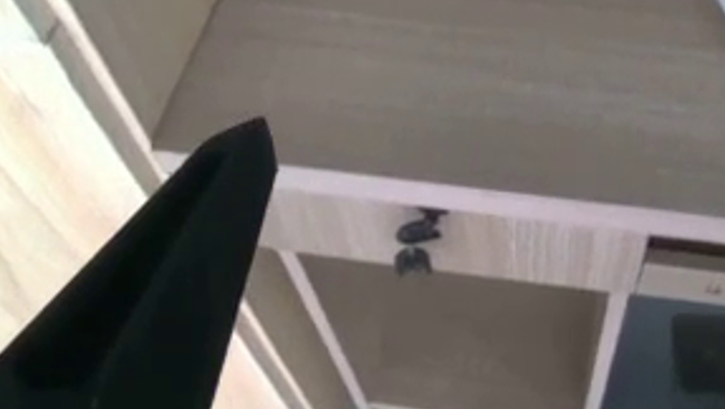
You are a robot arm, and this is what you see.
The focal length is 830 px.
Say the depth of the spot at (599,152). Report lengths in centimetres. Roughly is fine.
48 cm.
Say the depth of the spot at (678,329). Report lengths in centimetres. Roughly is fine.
110 cm.
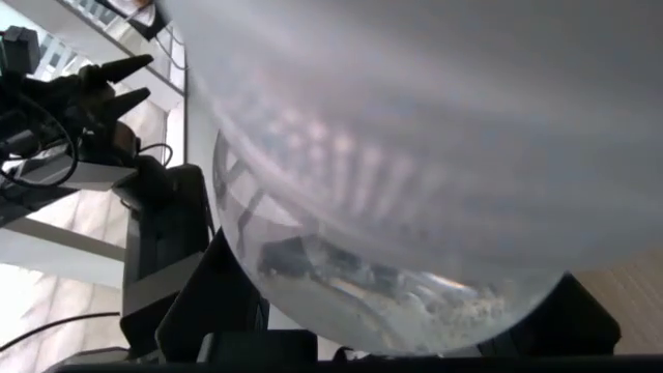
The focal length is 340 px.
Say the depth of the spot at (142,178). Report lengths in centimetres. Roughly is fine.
53 cm.
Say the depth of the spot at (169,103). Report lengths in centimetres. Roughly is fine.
268 cm.
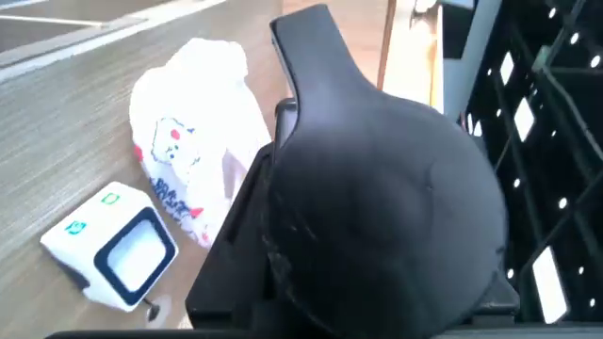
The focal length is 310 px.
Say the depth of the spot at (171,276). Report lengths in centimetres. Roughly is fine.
50 cm.
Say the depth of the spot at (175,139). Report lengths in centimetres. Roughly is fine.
36 cm.
